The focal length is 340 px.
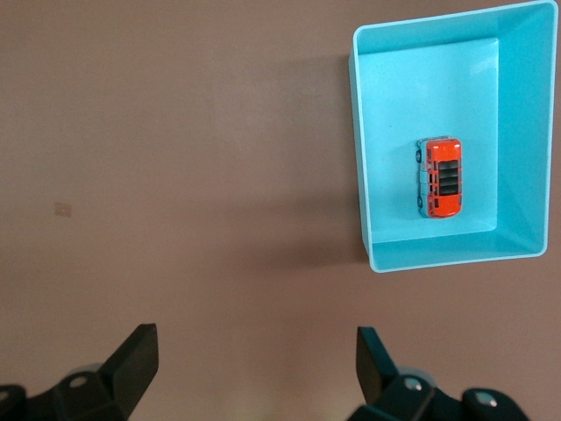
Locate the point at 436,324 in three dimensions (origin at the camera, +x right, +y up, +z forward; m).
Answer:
(0.272, -0.199, 0.595)

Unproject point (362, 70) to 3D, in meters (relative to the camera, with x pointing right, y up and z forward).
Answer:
(0.121, 0.215, 0.513)

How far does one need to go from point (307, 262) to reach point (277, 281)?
6.1cm

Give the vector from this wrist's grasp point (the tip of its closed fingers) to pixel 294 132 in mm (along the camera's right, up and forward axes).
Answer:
(30, 186, 371)

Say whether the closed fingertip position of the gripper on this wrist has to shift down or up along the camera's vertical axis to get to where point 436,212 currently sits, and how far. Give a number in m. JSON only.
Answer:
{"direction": "up", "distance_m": 0.059}

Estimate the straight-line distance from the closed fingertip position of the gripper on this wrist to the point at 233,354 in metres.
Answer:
0.51

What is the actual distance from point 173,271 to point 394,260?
0.37 metres

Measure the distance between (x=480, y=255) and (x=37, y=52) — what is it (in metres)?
0.73

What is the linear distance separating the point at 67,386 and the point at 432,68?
568 millimetres

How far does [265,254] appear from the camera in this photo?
0.58 m

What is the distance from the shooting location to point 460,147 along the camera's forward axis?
0.48 meters

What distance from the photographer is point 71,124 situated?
1.787 ft

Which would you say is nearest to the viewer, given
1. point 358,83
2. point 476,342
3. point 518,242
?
point 358,83

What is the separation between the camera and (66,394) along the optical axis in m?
0.10

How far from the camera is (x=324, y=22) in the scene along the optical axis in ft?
1.64

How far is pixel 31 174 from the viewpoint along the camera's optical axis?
564mm

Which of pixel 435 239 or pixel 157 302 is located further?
pixel 157 302

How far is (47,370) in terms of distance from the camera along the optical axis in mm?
643

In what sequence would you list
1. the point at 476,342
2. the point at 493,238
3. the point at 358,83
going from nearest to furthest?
1. the point at 358,83
2. the point at 493,238
3. the point at 476,342

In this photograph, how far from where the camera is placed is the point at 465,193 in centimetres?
54.7

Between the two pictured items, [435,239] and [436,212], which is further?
[435,239]

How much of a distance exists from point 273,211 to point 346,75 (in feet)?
0.79

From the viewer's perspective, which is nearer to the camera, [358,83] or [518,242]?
[358,83]

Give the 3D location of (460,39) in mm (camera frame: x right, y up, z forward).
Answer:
(261, 253, 494)

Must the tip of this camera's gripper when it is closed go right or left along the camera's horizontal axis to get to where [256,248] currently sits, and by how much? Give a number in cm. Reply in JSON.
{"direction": "left", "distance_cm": 3.4}

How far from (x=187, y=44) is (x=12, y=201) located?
1.314 ft

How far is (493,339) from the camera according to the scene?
1.959 feet
